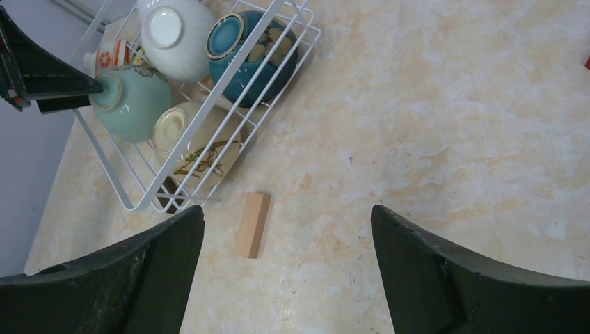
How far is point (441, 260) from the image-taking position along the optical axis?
82mm

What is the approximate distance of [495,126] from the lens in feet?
0.86

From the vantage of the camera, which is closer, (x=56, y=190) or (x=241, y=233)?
(x=241, y=233)

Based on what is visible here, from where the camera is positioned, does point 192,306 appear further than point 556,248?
Yes

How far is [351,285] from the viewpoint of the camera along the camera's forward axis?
0.29 meters

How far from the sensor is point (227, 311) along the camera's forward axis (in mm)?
351

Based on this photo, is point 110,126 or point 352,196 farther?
point 110,126

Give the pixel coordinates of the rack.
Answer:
(237,69)

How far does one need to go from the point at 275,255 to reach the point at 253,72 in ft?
0.68

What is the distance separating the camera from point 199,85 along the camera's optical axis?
50.1 cm

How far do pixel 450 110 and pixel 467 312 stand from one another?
0.26 m

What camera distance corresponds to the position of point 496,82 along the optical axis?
0.896 feet

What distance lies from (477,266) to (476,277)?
1.2cm

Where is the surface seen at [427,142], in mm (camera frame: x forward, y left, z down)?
(289, -128, -25)

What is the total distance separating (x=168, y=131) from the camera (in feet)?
1.18

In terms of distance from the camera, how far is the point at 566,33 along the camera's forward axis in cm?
25.5

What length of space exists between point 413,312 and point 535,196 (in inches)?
8.10

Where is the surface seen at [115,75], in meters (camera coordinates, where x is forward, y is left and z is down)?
(0.403, 0.243, -0.127)
